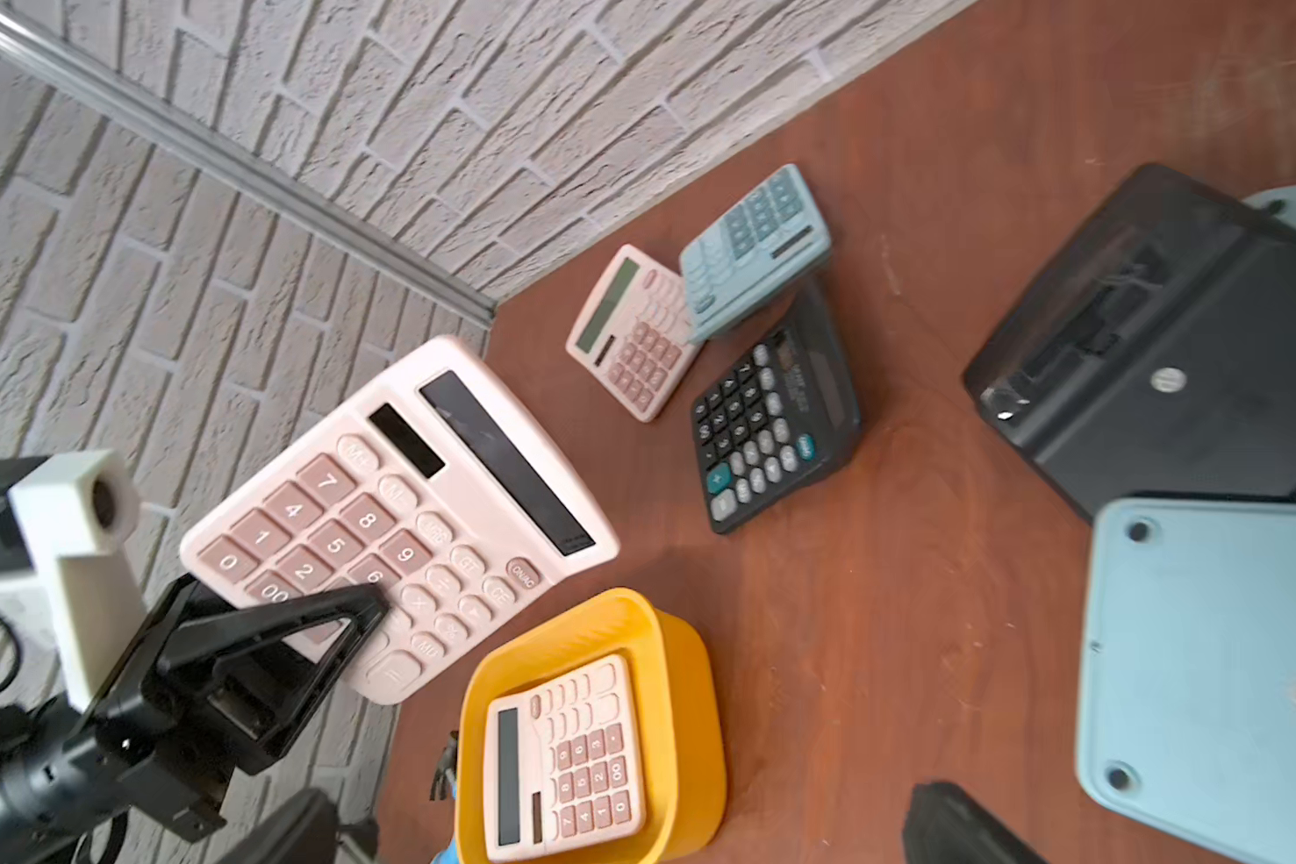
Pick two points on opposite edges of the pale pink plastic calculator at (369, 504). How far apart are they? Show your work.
Physical size ≈ 12.8 cm
Opposite edges: (309, 430), (479, 641)
Size in the image = √((479 − 309)² + (641 − 430)²) = 271 px
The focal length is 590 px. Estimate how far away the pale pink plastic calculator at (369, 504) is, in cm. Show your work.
Depth = focal length × physical size ÷ size in the image = 590 × 12.8 ÷ 271 = 27.9 cm
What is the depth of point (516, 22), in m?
0.537
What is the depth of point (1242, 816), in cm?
20.4
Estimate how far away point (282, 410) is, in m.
0.772
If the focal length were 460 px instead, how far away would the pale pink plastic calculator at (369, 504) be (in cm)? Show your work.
Depth = focal length × physical size ÷ size in the image = 460 × 12.8 ÷ 271 = 21.7 cm
